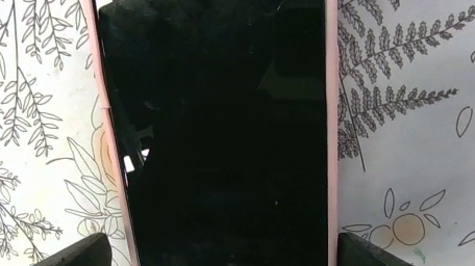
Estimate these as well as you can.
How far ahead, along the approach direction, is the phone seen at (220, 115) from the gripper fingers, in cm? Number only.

2.2

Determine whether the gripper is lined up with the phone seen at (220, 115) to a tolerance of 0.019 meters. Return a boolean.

false

